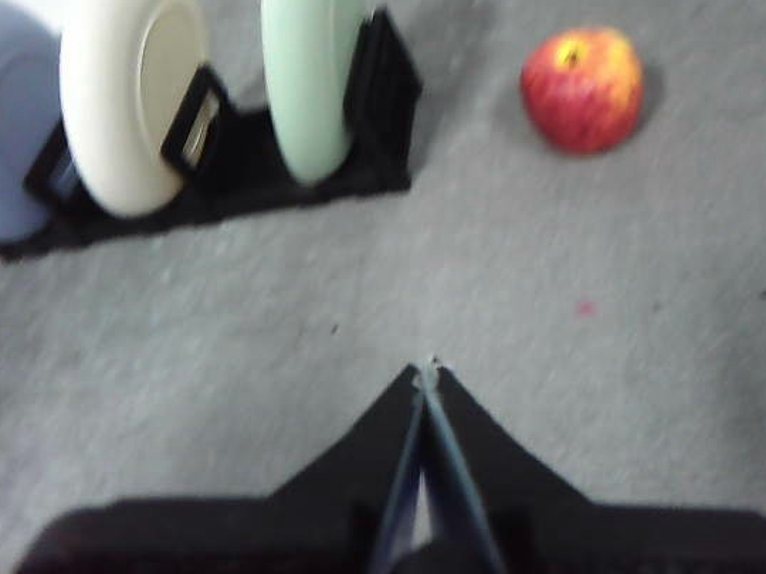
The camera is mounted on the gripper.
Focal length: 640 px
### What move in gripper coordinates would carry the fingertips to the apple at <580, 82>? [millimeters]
right by 86 millimeters, up by 30 millimeters and forward by 281 millimeters

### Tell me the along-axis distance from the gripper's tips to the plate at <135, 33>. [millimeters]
about 335 millimeters

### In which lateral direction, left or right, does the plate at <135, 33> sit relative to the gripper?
left

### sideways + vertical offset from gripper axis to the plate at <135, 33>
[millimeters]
left by 192 millimeters and up by 55 millimeters

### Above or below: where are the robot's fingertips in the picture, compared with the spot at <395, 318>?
below

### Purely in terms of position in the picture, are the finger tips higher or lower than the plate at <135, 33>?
lower

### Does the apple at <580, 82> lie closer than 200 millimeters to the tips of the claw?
no

